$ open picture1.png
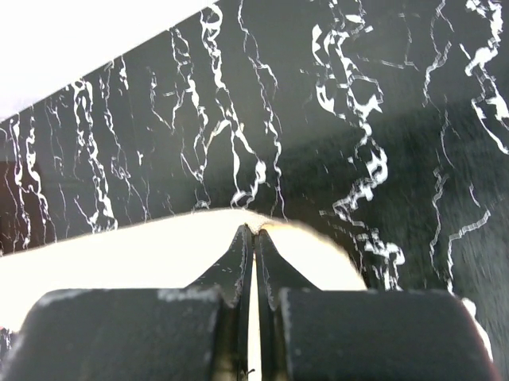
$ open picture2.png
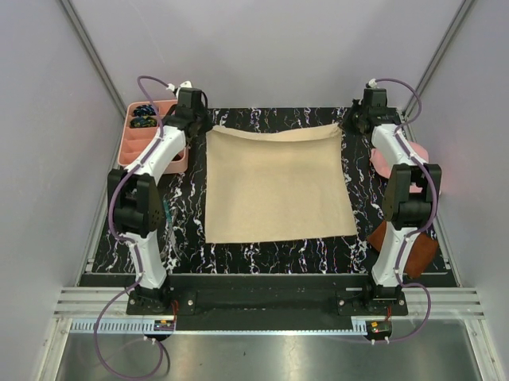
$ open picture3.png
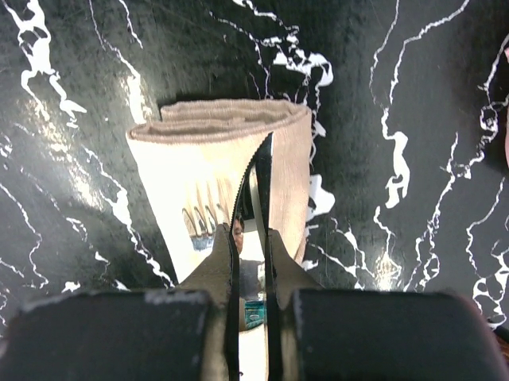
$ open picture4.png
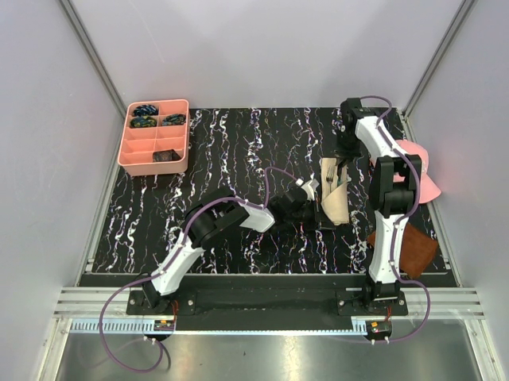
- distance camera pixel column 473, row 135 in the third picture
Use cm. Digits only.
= 17.4
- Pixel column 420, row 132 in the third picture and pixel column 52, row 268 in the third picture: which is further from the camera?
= pixel column 52, row 268 in the third picture
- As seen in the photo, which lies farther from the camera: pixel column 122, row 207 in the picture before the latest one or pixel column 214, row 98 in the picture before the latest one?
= pixel column 122, row 207 in the picture before the latest one
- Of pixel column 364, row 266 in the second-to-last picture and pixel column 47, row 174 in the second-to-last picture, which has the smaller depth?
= pixel column 47, row 174 in the second-to-last picture
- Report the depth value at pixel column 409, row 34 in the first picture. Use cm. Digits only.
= 24.2
